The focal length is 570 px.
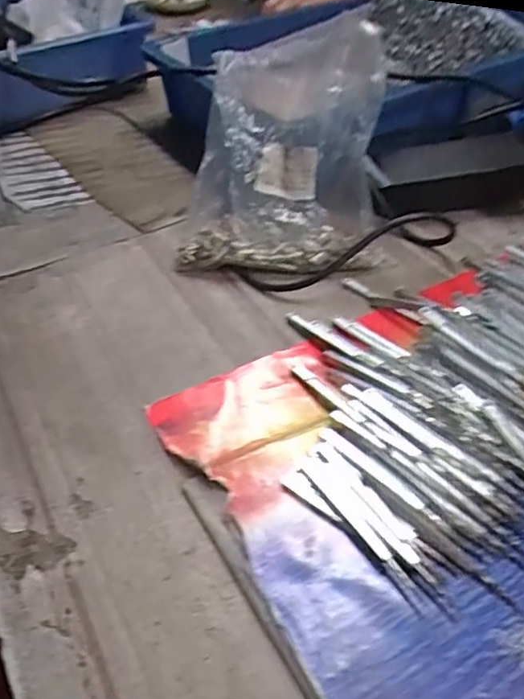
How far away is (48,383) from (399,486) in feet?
0.74

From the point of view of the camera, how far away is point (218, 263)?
448mm

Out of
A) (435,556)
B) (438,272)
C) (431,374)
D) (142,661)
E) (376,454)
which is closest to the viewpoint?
(142,661)

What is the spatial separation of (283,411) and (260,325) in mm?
84

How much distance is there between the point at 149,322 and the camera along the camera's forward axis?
416mm

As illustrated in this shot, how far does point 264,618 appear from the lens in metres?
0.26

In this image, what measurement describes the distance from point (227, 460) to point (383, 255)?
227 millimetres

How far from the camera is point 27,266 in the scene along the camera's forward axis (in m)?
0.46

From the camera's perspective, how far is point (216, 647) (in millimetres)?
254

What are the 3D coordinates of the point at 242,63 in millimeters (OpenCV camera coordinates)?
(-16, -231, 471)

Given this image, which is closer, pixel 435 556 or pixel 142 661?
pixel 142 661

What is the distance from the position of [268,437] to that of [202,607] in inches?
4.04

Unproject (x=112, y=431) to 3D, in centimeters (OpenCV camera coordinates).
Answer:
(-8.9, 4.9, 34.1)

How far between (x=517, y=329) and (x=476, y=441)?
0.09m

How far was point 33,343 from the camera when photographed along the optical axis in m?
0.40

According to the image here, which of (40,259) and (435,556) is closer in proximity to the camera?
(435,556)

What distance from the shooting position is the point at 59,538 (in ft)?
0.96

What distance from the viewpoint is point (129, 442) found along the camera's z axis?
1.103 ft

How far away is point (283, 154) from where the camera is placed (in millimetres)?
452

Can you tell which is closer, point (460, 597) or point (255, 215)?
point (460, 597)

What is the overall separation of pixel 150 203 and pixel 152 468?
0.950 ft

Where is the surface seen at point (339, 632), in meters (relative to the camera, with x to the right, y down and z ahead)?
(0.035, 0.127, 0.253)

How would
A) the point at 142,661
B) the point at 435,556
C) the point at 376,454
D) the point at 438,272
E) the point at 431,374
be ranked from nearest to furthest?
the point at 142,661 < the point at 435,556 < the point at 376,454 < the point at 431,374 < the point at 438,272
